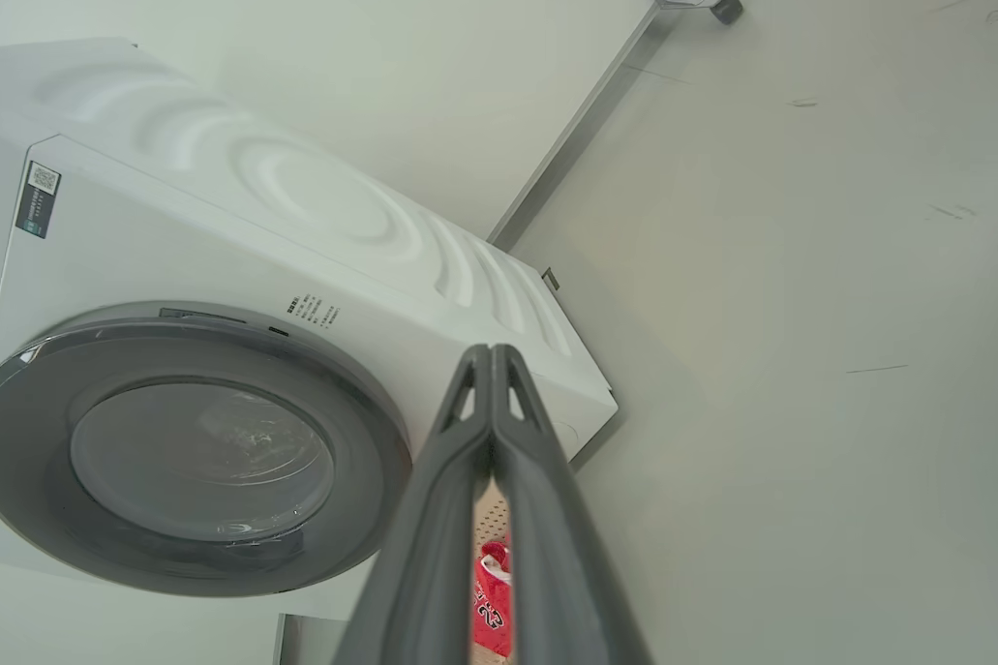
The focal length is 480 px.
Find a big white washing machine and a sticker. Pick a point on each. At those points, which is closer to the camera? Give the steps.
Big white washing machine: at (175, 315), depth ~ 41.3 cm
Sticker: at (42, 184), depth ~ 35.8 cm
Compare the depths: 35.8 < 41.3
Closer to the camera: sticker
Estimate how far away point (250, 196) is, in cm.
45.8
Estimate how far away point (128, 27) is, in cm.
72.0
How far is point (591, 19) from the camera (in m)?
0.837
